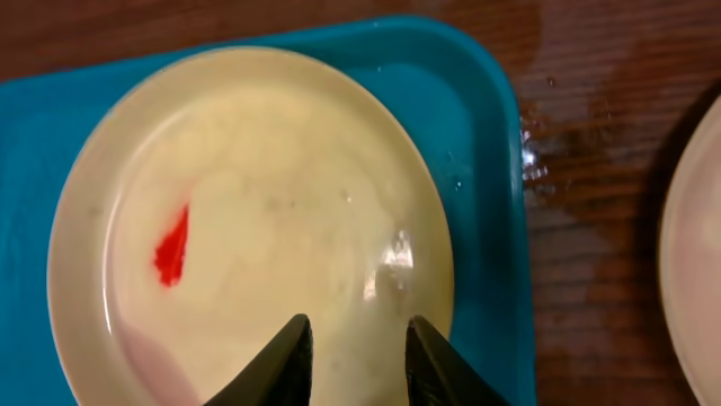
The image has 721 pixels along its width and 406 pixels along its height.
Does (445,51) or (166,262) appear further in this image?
(166,262)

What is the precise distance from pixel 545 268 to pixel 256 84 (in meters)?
0.144

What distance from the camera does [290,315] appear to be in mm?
157

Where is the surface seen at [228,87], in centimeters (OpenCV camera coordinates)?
(-5.9, -5.2, 16.8)

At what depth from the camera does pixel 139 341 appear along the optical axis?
6.82 inches

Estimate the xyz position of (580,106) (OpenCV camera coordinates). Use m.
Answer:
(0.086, -0.037, 0.140)

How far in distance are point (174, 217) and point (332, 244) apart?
0.080m

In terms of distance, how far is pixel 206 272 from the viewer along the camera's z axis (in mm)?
168

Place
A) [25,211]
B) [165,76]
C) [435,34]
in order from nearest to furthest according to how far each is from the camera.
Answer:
[435,34] < [165,76] < [25,211]

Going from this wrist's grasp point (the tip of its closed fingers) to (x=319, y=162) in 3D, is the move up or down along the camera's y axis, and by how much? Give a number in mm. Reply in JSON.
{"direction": "up", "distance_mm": 51}

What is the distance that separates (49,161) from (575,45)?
0.269 m

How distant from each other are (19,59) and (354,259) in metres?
0.240

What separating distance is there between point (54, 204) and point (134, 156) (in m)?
0.066

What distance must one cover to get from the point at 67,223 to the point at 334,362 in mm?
146

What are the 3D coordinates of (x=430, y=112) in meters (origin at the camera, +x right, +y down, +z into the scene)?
(0.031, -0.037, 0.152)

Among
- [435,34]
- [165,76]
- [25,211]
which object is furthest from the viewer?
[25,211]

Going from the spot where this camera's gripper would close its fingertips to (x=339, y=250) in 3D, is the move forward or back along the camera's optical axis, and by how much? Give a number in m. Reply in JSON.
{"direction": "forward", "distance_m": 0.058}

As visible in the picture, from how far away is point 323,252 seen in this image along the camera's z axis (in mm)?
155

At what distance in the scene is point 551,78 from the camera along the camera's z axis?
5.65 inches

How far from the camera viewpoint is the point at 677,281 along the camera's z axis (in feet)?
0.398

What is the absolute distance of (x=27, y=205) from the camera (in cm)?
20.6

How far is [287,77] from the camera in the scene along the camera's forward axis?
0.520ft

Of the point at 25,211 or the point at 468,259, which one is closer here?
the point at 468,259

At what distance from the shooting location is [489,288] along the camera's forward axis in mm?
141

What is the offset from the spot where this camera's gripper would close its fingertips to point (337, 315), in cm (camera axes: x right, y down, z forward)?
(-0.8, 1.2, 5.7)

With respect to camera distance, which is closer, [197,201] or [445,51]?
[445,51]

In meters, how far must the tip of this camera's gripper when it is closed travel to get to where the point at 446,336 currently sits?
0.062
